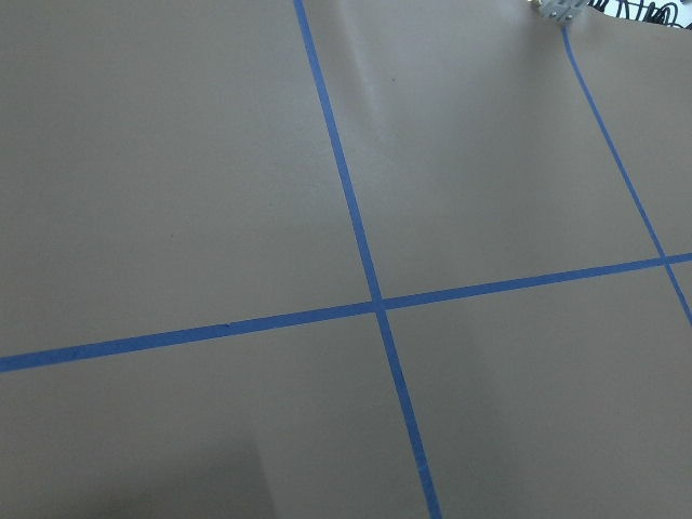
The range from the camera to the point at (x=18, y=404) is 32.2 cm.
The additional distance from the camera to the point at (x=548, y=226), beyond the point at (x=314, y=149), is 8.1 cm.
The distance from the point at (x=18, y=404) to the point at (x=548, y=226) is 51.7 cm.
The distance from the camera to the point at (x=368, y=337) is 43.1 cm.
